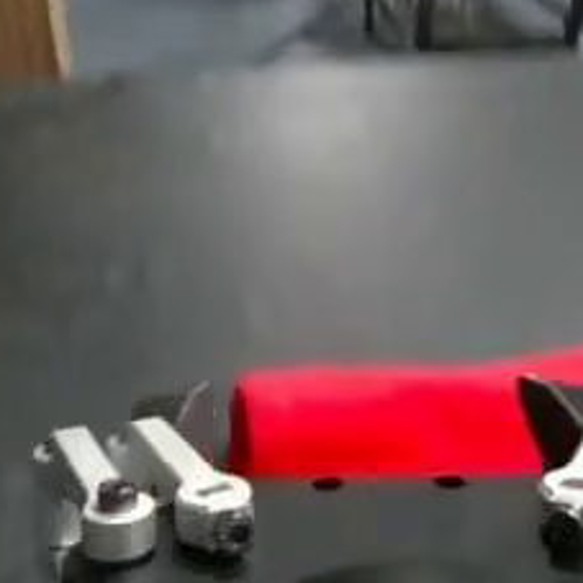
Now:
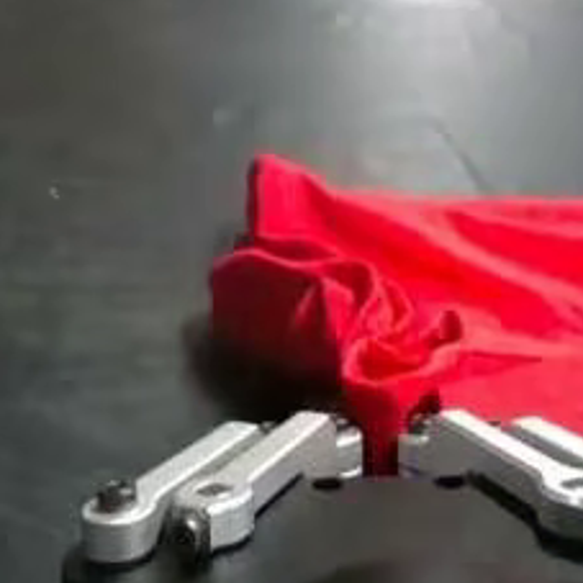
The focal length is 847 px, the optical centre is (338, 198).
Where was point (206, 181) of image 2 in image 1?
[108, 351]
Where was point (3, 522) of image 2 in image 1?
out of view
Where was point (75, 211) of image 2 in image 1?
out of view
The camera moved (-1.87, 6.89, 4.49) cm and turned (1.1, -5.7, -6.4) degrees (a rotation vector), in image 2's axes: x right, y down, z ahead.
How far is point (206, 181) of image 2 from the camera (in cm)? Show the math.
Same point in image 1: (108, 351)
Lens distortion: small
With the camera's turn undone = (108, 351) rotated by (-1.1, 5.7, 6.4) degrees = (180, 343)
Parallax in y = 343 - 181 = 162 px
Pixels from centre = 343 - 198 = 145 px
Depth = (focal length × move down - pixels from centre × move ahead) / parallax = (847 × 6.89 - 145 × 4.49) / 162 = (5835.83 - 651.05) / 162 = 5184.78 / 162 = 32.0 cm
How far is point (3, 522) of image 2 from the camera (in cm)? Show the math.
Same point in image 1: out of view, so can't triangulate
Estimated depth ≈ 18.9 cm
